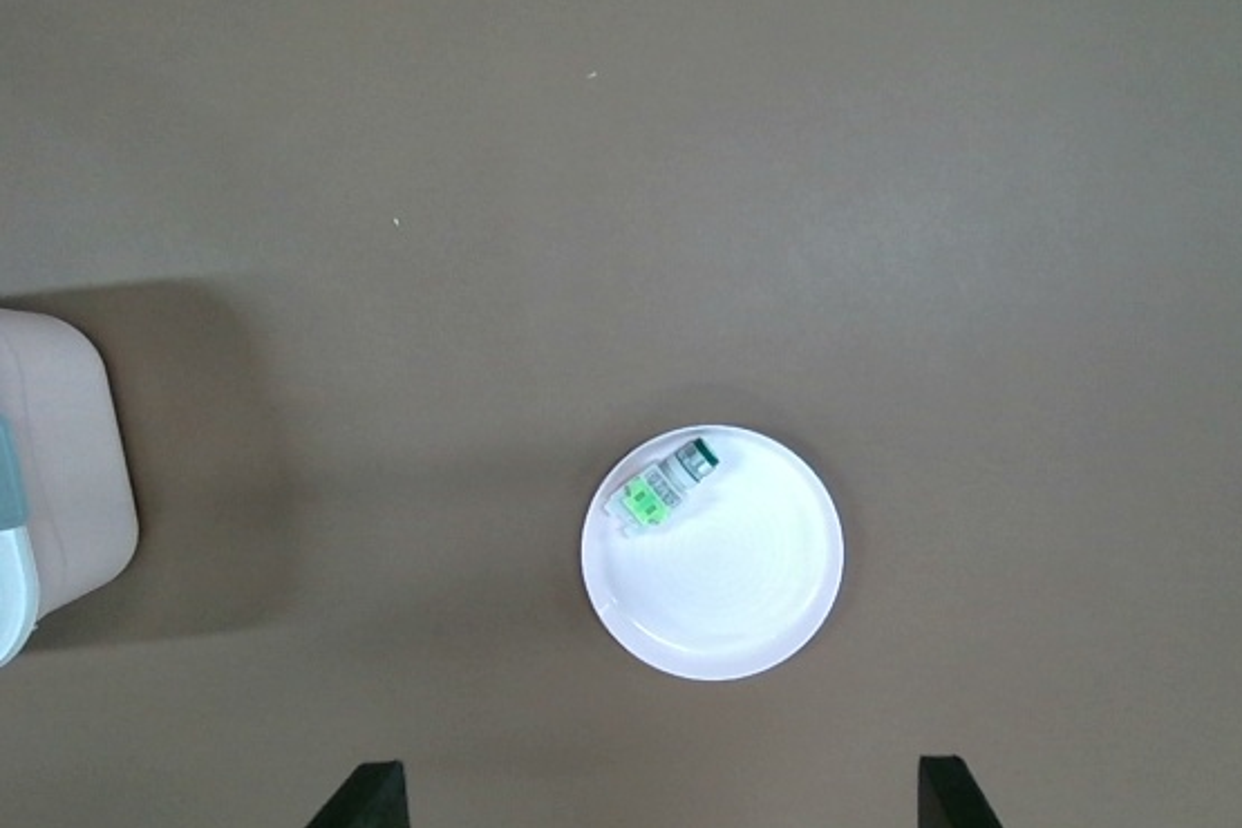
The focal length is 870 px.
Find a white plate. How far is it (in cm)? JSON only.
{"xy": [712, 596], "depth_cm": 63.0}
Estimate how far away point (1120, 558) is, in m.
0.625
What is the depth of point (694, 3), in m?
0.573
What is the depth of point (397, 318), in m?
0.607
